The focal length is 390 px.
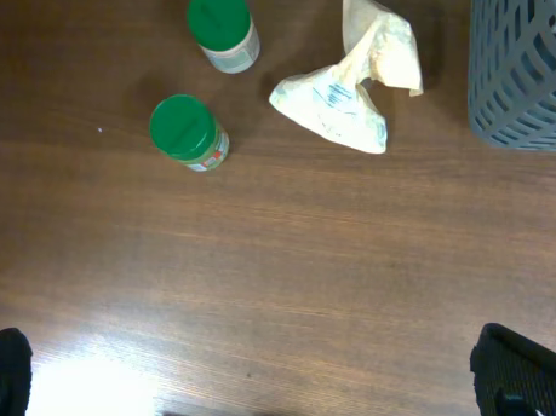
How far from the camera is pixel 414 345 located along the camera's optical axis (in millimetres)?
427

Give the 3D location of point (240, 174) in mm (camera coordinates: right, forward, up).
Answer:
(-46, 479, 40)

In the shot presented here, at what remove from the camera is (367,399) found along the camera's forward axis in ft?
1.404

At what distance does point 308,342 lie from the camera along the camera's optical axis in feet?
1.459

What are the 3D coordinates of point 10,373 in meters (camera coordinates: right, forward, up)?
(-0.061, 0.088, -0.038)

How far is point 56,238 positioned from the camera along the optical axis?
0.509 m

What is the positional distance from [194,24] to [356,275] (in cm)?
32.8

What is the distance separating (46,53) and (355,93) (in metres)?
0.435

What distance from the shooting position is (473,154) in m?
0.440

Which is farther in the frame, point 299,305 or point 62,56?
point 62,56

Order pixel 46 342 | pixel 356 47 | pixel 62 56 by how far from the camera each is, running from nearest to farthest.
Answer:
pixel 356 47, pixel 46 342, pixel 62 56

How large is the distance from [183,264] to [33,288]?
20.9 cm

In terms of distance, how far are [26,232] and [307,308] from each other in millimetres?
384

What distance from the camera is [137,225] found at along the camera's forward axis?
0.493m

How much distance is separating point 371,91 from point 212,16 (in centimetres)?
19.8

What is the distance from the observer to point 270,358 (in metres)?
0.449

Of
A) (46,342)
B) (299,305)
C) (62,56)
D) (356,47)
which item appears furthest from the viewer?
(62,56)

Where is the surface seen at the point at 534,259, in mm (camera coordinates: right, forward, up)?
(274, 418, -55)

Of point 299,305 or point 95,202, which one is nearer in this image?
point 299,305

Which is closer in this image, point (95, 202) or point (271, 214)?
point (271, 214)

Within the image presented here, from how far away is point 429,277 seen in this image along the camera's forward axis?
0.433 metres

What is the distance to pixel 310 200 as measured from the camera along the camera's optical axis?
463 mm

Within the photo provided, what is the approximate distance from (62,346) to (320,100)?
17.15 inches
